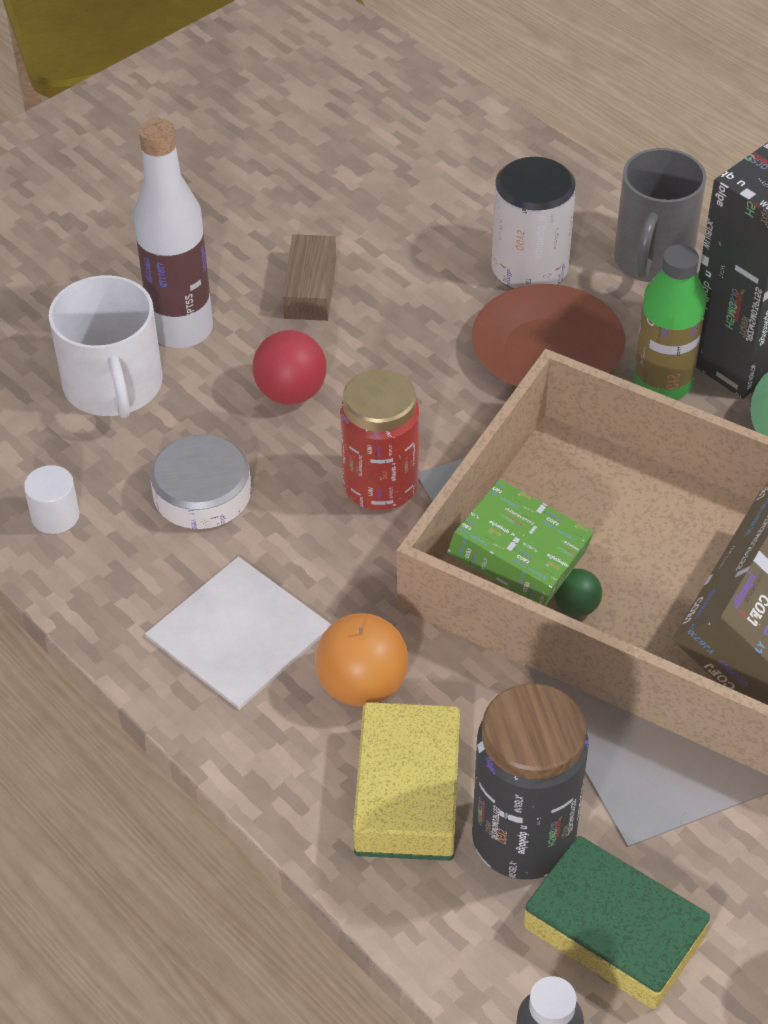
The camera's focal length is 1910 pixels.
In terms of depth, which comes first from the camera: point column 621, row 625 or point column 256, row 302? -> point column 621, row 625
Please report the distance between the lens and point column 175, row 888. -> 2.15 metres
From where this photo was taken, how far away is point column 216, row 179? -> 1.93 metres
